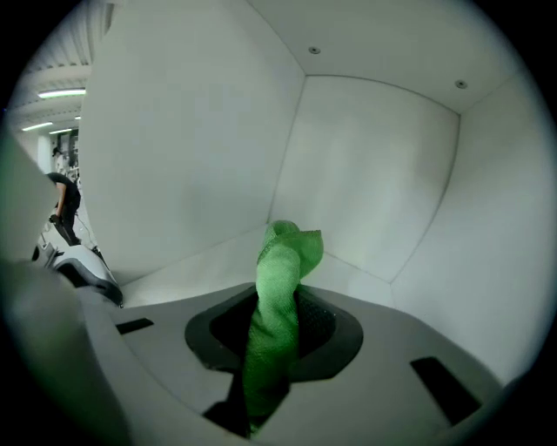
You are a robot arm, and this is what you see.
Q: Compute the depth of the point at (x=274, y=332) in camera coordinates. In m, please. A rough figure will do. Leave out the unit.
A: 0.08
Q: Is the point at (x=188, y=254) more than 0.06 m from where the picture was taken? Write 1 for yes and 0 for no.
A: 1
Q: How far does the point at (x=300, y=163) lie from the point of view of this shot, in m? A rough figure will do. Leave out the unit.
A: 0.21
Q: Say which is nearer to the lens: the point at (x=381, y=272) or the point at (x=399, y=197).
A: point at (x=399, y=197)
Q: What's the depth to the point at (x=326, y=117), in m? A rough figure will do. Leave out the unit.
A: 0.17
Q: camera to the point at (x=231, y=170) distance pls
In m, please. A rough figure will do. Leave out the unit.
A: 0.15
